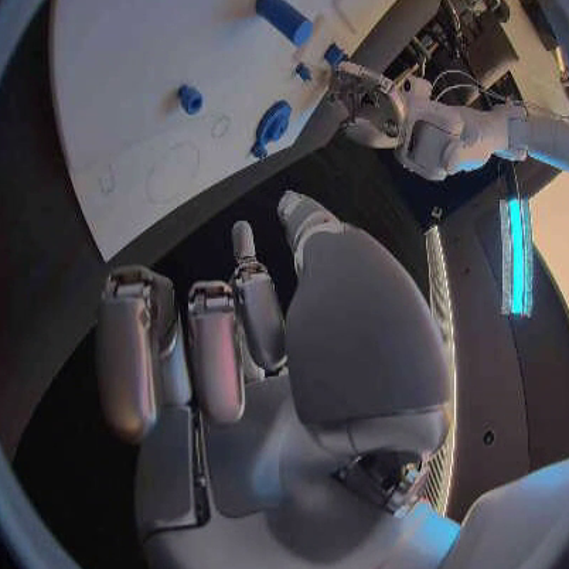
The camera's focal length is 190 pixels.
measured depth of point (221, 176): 25.4 centimeters
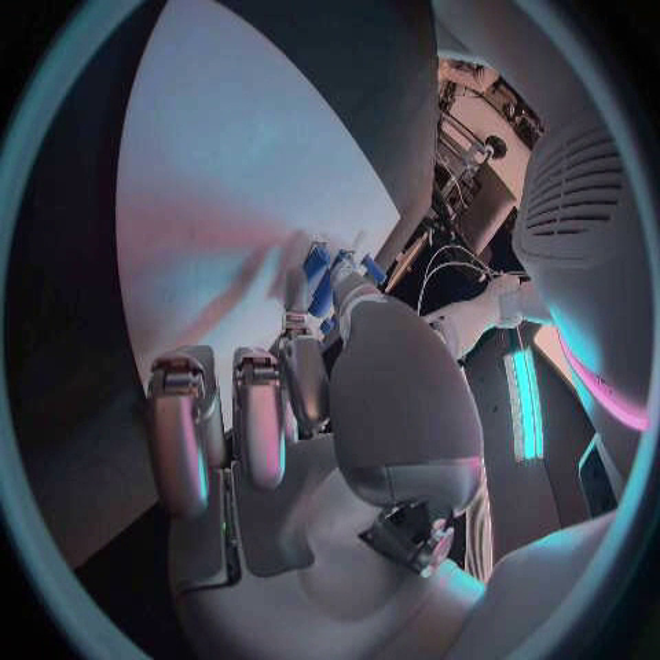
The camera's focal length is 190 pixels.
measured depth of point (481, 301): 40.4 centimeters
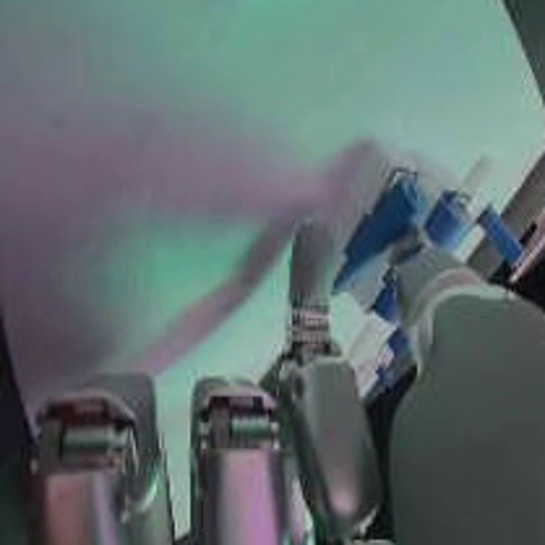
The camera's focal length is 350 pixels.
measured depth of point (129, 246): 8.8 centimeters
